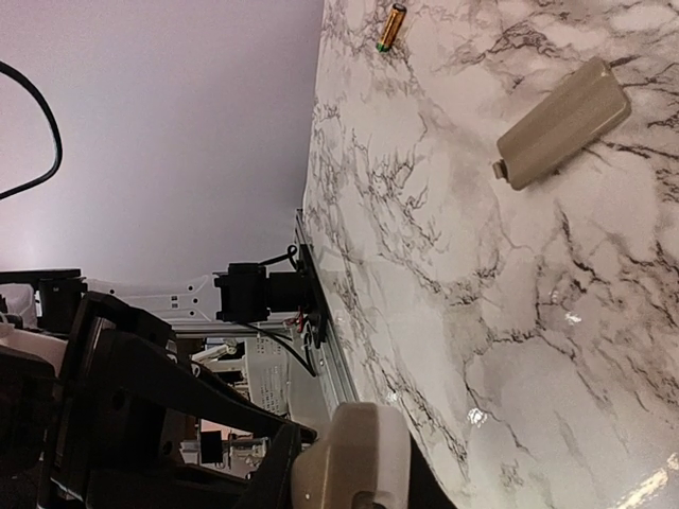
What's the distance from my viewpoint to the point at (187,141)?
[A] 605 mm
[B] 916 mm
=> A
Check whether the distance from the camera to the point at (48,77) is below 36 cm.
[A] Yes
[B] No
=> B
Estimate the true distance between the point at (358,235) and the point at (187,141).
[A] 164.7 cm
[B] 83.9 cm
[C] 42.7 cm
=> C
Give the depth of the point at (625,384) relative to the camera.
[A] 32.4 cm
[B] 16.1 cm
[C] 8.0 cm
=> C
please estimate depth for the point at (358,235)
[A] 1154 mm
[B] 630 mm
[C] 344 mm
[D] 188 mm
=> C
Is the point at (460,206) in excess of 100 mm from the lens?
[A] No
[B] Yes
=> B
